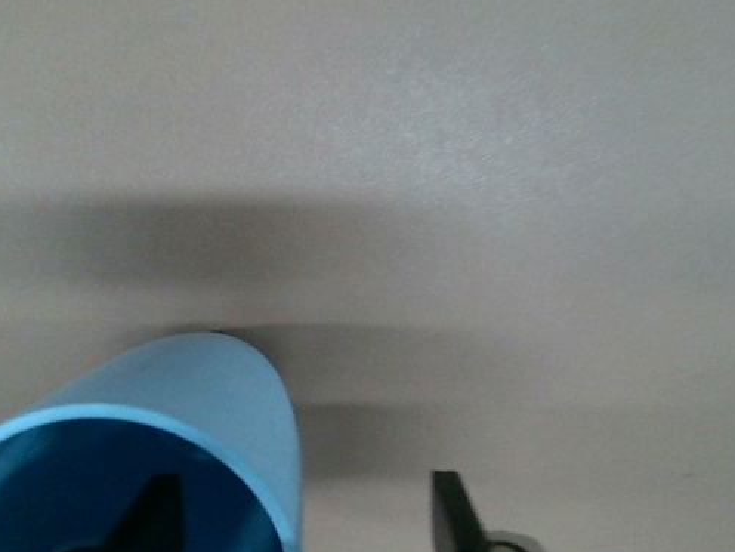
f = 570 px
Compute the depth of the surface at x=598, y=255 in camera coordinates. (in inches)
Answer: 8.1
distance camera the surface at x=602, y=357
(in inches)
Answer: 8.3
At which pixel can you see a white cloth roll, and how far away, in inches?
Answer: White cloth roll not found
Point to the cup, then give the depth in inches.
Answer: x=215, y=401, 5.1 inches
